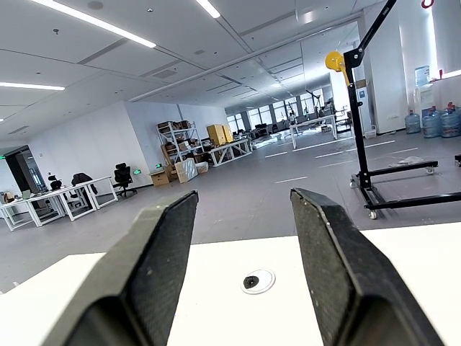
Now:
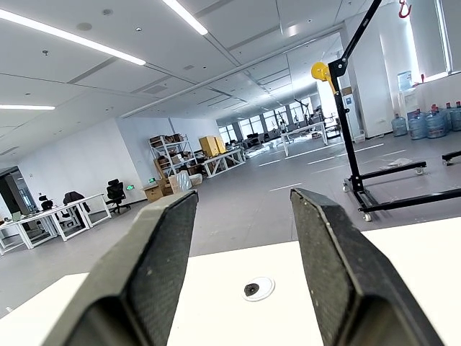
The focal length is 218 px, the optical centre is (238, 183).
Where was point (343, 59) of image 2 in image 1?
[360, 49]
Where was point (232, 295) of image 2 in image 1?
[232, 288]
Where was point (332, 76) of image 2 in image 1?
[347, 67]
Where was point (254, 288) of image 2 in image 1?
[254, 281]
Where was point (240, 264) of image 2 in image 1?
[241, 255]
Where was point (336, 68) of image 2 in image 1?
[351, 59]
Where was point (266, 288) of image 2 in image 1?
[266, 281]
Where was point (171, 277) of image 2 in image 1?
on the gripper
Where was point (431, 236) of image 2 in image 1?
[439, 239]
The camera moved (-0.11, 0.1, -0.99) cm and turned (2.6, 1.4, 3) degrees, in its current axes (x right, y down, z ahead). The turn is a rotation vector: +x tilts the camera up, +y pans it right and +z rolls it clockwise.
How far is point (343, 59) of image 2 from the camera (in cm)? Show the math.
Match in image 1: (360, 49)
Lens distortion: small
Without the rotation = (360, 49) rotated by (-2.6, -1.4, -3) degrees = (343, 58)
Shift in y = 58 - 59 = -1 px, too small to triangulate
Depth ~ 182.5 cm
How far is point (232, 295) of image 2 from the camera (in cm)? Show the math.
Match in image 1: (232, 288)
Lens distortion: small
Without the rotation = (232, 288) rotated by (-2.6, -1.4, -3) degrees = (232, 301)
Shift in y = 301 - 295 = 6 px, too small to triangulate
Depth ~ 36.4 cm
